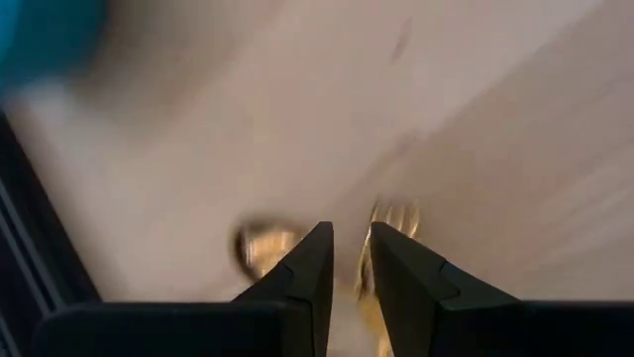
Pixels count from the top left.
Input: distance between the surface at x=102, y=190 and the surface at x=307, y=281? No need to be exact.
Output: 7 inches.
Input: When you look at this picture and think about how far things are from the camera, which would you say is nearer, the surface at x=307, y=153 or the surface at x=307, y=281?
Output: The surface at x=307, y=281.
Input: Judging by depth only, is the surface at x=344, y=151 nearer to the viewer than the surface at x=103, y=290? Return a boolean.
Output: True
Input: Which one's further back, the surface at x=415, y=328 or the surface at x=102, y=190?
Output: The surface at x=102, y=190.
Input: How far off is the surface at x=55, y=78 from whoever took this picture? No need to be exact.
Output: 8 inches.
